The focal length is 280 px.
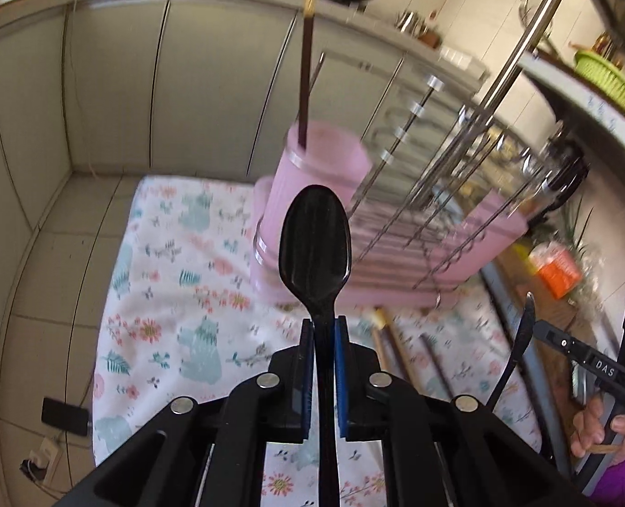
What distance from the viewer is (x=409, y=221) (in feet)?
1.286

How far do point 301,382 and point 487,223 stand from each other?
0.848ft

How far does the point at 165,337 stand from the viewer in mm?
219

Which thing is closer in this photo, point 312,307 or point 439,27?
point 312,307

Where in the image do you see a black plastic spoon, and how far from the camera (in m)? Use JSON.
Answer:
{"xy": [314, 241], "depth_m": 0.124}

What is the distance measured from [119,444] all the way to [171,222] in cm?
23.3

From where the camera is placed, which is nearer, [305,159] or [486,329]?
[305,159]

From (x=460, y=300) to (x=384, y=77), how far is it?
82.1 centimetres

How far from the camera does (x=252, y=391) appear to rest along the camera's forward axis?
7.6 centimetres

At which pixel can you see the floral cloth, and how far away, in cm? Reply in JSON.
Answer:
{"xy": [167, 299], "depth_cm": 23.7}

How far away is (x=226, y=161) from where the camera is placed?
0.996 m

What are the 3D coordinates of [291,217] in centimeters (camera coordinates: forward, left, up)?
(12.7, 1.0, 1.6)

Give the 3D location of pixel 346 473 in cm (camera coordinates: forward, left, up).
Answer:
(18.7, -2.7, -19.1)

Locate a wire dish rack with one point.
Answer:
[449, 191]

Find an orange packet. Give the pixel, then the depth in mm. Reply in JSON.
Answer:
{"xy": [555, 268], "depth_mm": 471}

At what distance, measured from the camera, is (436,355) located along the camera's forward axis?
303mm

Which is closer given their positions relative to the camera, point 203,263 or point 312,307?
point 312,307

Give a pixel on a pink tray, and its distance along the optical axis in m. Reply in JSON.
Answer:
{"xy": [482, 250], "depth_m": 0.268}

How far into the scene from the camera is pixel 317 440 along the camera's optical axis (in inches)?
8.03

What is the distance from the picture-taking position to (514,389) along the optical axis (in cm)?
28.9

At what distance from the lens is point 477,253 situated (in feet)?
0.900

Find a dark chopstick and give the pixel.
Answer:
(305, 59)

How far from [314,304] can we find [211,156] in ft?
3.284
